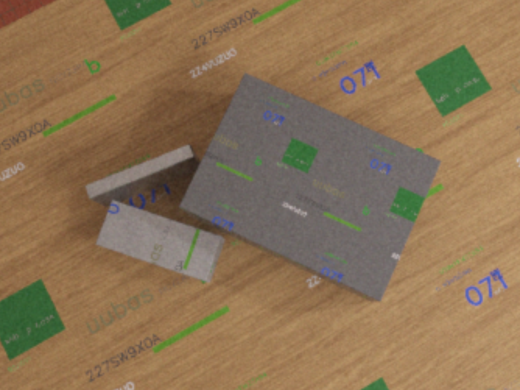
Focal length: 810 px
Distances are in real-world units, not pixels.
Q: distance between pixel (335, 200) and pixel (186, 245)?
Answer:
166 mm
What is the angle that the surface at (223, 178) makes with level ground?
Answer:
0°
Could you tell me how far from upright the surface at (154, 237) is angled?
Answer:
90°
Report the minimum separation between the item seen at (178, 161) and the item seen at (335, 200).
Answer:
12 mm
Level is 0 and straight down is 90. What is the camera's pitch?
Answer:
82°
